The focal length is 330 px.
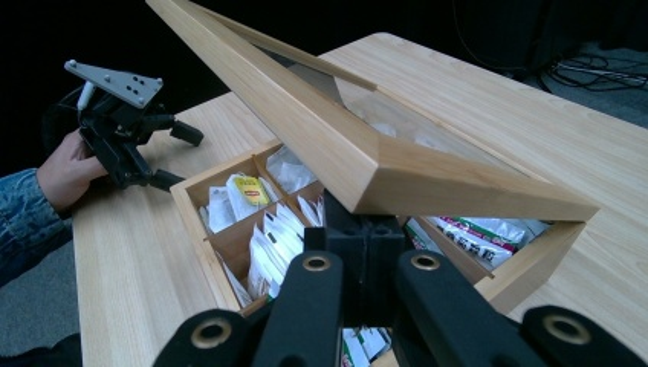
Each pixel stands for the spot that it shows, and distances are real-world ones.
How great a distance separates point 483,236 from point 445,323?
189 millimetres

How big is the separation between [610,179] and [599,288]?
0.136 metres

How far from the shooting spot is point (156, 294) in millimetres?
305

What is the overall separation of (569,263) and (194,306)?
1.057 feet

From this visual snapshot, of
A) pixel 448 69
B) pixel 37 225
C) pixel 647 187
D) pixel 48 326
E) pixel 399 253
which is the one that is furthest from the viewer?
pixel 48 326

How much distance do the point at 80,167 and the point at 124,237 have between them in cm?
9.4

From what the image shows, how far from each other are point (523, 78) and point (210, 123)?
1.649 m

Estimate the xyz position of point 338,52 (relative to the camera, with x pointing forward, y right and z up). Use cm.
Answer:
(62.0, 2.8, 24.4)

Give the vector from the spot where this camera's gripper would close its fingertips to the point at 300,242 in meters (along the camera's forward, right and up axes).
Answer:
(0.122, -0.025, -0.035)

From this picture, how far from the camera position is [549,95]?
0.444 meters

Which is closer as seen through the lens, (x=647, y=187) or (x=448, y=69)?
(x=647, y=187)

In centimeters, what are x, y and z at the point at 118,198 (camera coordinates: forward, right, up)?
(41.0, -25.5, -1.8)

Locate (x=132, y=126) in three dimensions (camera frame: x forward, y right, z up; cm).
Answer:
(37.3, -21.6, 6.4)

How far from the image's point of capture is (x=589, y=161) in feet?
1.162

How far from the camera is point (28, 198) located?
354 mm

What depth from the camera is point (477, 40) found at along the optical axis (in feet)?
5.226

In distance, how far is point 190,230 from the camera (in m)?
0.257

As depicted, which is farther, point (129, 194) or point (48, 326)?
point (48, 326)

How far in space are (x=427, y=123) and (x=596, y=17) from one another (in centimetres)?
214.4

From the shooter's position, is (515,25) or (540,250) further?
(515,25)

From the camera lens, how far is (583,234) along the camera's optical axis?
0.962ft

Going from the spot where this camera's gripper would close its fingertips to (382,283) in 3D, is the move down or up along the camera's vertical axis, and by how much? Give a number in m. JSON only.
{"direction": "down", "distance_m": 0.017}

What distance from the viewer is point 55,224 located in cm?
37.2

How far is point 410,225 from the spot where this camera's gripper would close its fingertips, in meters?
0.150

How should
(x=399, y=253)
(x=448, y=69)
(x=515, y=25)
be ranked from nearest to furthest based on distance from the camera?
(x=399, y=253), (x=448, y=69), (x=515, y=25)

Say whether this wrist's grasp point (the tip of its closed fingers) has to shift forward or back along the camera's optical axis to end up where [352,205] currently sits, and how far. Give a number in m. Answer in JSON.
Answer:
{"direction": "back", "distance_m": 0.031}

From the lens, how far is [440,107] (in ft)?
1.492
